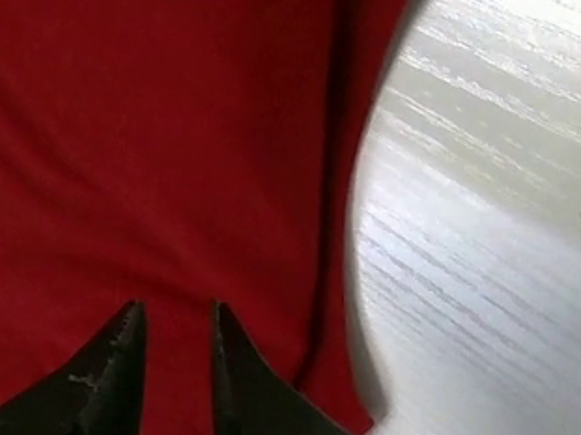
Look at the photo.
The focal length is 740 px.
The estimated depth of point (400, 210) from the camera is 18.4 cm.
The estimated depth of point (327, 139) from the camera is 18.7 cm.
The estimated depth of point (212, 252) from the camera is 20.4 cm.
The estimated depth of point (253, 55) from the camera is 18.1 cm.
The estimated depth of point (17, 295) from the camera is 25.7 cm.
